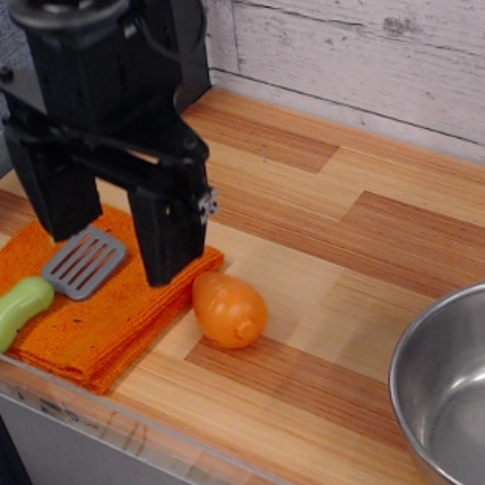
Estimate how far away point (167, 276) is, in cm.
36.3
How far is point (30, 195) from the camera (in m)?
0.383
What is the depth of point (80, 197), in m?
0.397
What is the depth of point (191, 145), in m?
0.329
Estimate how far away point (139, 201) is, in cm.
34.0
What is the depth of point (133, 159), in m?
0.356
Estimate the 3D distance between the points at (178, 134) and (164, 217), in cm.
3.0
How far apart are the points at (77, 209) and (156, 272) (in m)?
0.060
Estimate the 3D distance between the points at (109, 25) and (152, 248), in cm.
8.1
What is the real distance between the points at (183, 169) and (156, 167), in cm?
1.1
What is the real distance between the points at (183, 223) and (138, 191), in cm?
2.2
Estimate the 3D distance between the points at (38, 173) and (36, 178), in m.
0.002
